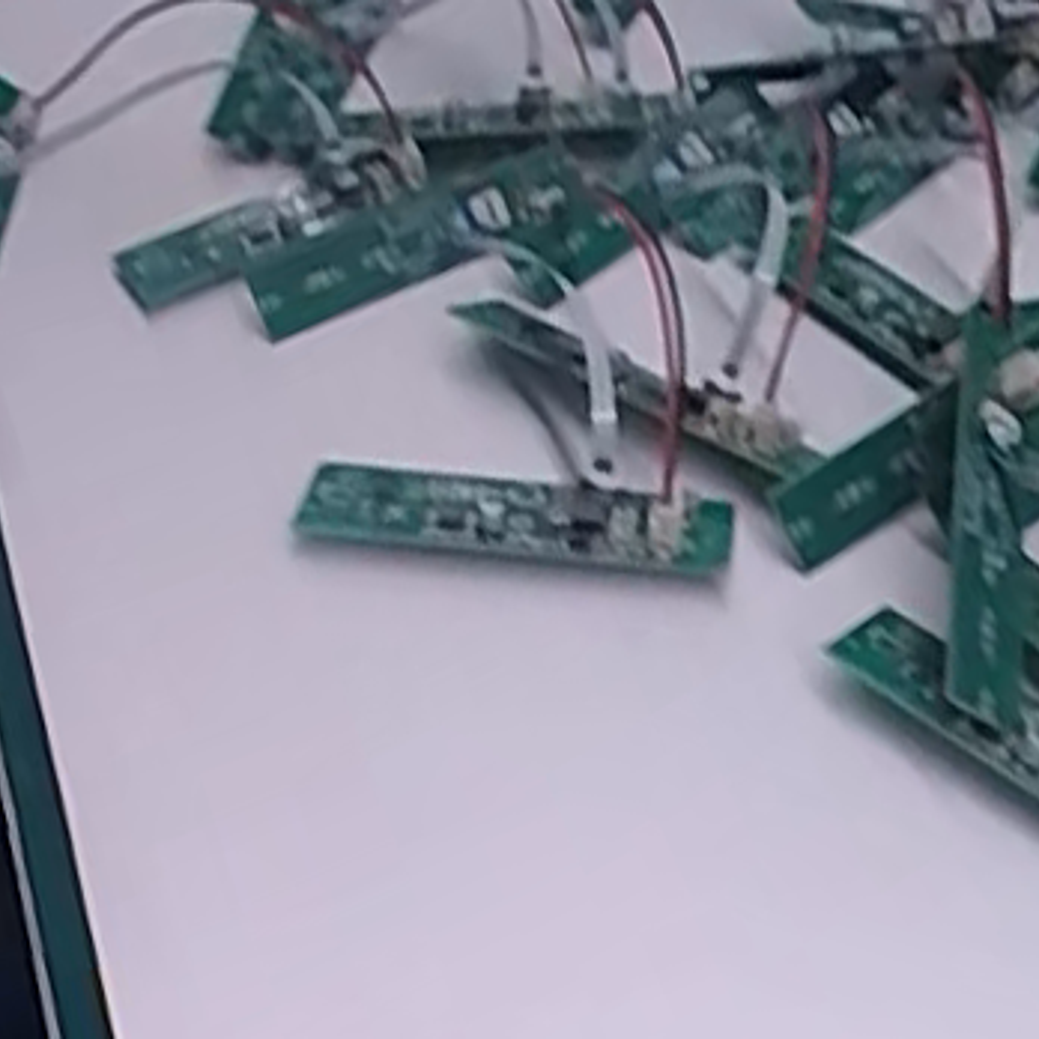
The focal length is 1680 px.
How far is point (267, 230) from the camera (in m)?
0.382
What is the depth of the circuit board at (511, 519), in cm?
32.2
